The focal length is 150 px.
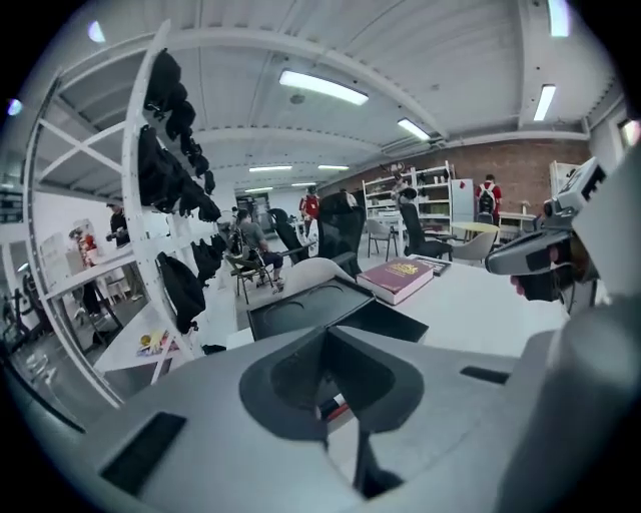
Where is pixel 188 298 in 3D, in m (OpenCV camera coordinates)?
(-0.400, 0.133, 0.352)

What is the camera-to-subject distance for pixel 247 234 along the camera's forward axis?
181.1cm

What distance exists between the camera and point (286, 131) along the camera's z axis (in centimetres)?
256.7

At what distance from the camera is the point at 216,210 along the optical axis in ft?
4.884

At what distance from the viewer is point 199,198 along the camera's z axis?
0.819 m

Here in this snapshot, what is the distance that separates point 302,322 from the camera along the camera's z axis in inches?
10.04

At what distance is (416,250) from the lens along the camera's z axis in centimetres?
156.8

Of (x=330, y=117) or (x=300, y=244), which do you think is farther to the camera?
(x=330, y=117)

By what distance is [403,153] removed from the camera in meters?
3.765

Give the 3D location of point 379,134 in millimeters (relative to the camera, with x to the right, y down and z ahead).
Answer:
(1437, -3063, 3163)

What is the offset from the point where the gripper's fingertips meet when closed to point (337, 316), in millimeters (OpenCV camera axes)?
(17, 60, 152)

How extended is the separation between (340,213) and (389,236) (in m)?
1.718

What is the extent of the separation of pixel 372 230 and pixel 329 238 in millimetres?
1624

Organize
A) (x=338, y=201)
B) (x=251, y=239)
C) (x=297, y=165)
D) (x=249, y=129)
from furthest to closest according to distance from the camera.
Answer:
(x=297, y=165) → (x=249, y=129) → (x=251, y=239) → (x=338, y=201)

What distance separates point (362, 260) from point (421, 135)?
116.90 inches

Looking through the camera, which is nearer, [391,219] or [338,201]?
[338,201]

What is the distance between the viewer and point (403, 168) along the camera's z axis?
12.820 ft

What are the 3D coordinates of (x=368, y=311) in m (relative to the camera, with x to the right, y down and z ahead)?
(0.092, 0.118, 0.292)

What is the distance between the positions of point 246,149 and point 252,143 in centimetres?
31.3

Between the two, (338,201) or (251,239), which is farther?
(251,239)

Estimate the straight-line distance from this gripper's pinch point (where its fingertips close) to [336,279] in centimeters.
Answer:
28.5

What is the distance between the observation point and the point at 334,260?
846 mm

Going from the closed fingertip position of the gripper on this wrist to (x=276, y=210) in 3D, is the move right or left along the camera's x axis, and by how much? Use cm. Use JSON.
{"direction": "left", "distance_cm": 44.2}

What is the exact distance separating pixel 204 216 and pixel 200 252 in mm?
607

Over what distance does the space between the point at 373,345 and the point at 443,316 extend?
0.342 m

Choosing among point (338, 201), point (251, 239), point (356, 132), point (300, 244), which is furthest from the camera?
point (356, 132)

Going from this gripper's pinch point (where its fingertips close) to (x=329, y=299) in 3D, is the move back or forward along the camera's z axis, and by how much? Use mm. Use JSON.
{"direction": "forward", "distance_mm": 208}
